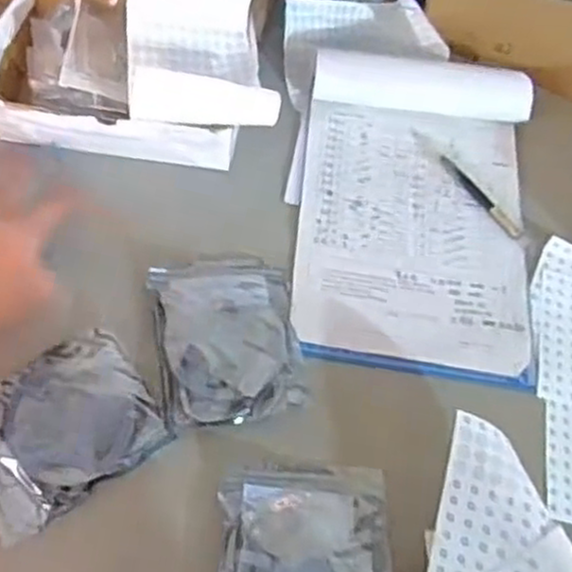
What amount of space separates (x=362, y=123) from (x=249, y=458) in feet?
1.176

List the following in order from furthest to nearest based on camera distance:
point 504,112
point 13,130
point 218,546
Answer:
point 504,112
point 13,130
point 218,546

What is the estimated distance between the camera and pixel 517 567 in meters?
0.539

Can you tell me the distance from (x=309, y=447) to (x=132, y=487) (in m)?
0.140

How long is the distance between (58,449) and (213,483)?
0.399 feet

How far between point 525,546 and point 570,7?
1.741 ft

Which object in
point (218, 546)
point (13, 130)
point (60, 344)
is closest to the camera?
point (218, 546)

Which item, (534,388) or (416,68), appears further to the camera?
(416,68)

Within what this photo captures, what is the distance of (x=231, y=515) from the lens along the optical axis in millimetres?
563

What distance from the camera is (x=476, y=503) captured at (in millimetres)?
549

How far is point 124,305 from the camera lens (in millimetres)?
647

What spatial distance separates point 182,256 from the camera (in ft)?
2.209

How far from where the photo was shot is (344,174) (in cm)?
71.8

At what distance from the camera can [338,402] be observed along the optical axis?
0.614 m

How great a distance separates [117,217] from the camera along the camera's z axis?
673 mm

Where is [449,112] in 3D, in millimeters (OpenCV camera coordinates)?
(167, -179, 760)

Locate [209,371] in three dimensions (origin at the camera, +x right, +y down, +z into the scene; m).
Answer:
(-0.063, 0.068, 0.604)

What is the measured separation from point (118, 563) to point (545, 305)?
1.392ft

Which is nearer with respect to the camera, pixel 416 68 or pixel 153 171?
pixel 153 171

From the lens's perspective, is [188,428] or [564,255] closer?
[188,428]

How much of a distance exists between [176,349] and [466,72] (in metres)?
0.422

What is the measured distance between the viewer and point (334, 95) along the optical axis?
752 mm

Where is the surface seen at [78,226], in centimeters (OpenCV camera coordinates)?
(-19.2, -5.5, 65.8)
